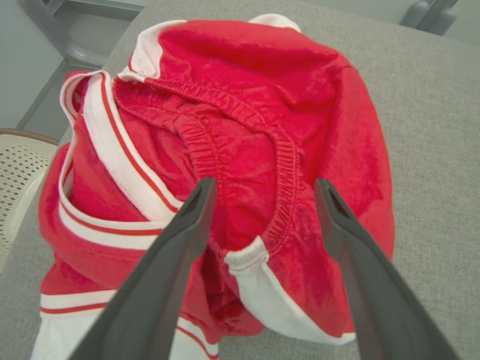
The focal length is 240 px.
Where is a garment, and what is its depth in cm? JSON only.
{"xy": [234, 104], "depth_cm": 17.9}
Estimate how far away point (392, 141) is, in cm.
23.3
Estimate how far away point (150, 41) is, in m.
0.213
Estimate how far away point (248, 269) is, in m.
0.129
